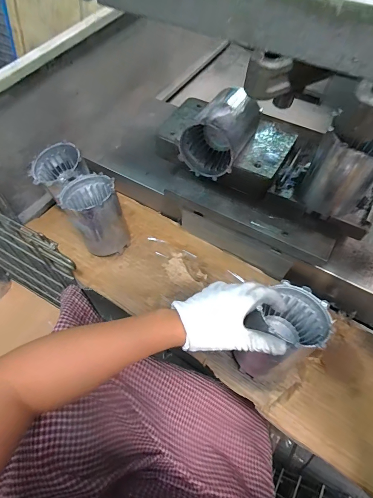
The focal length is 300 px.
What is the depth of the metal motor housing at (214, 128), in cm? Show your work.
Edges: (253, 99), (191, 171)
True size ~ 15.4 cm
Size in the image = sqrt((253 - 191)**2 + (171 - 99)**2) = 95 px
Depth = focal length * true size / size in the image = 300 * 15.4 / 95 = 48.6 cm
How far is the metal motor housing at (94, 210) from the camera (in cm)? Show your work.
Edges: (82, 175), (106, 256)
True size ~ 15.3 cm
Size in the image = sqrt((106 - 82)**2 + (256 - 175)**2) = 84 px
Depth = focal length * true size / size in the image = 300 * 15.3 / 84 = 54.6 cm
